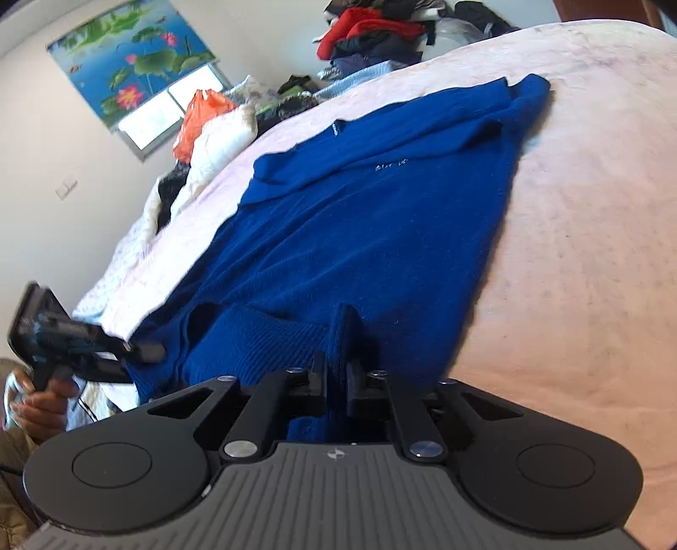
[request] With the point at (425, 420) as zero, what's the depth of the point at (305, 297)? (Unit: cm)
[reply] By about 16.7 cm.
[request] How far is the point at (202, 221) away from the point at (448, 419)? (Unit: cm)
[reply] Approximately 71.9 cm.
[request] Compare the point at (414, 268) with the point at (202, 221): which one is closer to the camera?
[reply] That would be the point at (414, 268).
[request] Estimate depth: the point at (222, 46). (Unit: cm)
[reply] The point at (222, 46) sits about 220.1 cm away.
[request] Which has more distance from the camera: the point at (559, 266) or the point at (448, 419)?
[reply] the point at (559, 266)
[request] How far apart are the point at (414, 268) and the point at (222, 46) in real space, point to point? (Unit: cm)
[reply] Approximately 317.6 cm.
